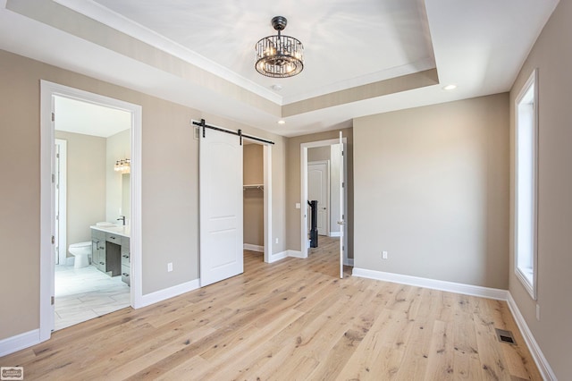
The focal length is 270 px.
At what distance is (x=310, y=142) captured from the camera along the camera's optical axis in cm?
548

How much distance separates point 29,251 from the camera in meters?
2.37

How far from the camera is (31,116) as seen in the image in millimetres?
2383

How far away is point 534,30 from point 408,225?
255 cm

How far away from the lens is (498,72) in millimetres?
2740

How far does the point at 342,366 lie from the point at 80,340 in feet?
7.79

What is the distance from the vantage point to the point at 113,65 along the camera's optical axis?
2521 millimetres

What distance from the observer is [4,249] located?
2242 mm

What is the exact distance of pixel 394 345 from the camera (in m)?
2.36

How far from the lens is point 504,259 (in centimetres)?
331

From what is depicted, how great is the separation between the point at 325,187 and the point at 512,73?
5.84 meters

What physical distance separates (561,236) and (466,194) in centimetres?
192

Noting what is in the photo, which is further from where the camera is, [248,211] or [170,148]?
[248,211]

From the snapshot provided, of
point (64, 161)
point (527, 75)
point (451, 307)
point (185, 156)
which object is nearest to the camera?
point (527, 75)

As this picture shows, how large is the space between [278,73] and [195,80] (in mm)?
1039

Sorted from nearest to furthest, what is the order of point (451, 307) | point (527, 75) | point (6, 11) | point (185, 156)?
point (6, 11), point (527, 75), point (451, 307), point (185, 156)

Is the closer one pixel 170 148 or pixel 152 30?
pixel 152 30

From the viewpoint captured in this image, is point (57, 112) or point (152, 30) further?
point (57, 112)

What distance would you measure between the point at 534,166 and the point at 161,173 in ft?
12.7

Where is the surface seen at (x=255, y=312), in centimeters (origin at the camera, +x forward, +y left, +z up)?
(306, 35, -140)

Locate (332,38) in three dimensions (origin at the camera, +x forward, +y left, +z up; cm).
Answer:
(258, -45, 147)

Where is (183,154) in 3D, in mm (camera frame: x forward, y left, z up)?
(3691, 1422, 503)

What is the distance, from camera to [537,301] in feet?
7.00
